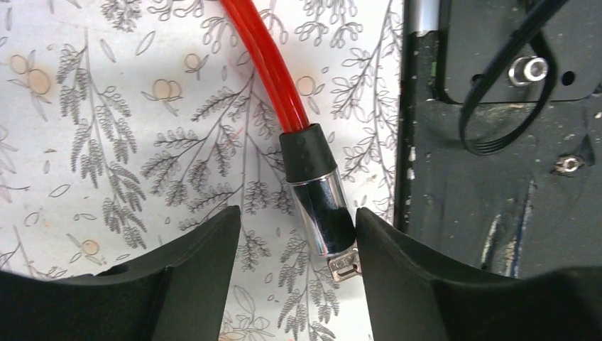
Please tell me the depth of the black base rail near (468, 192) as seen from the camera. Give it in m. around 0.157 m
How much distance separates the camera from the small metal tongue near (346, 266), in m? around 0.158 m
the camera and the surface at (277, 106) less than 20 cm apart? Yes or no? yes
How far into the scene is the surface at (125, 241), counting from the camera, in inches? around 6.6 in
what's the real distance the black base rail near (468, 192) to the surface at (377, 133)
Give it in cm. around 5.7 cm
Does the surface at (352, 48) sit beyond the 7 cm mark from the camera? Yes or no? yes
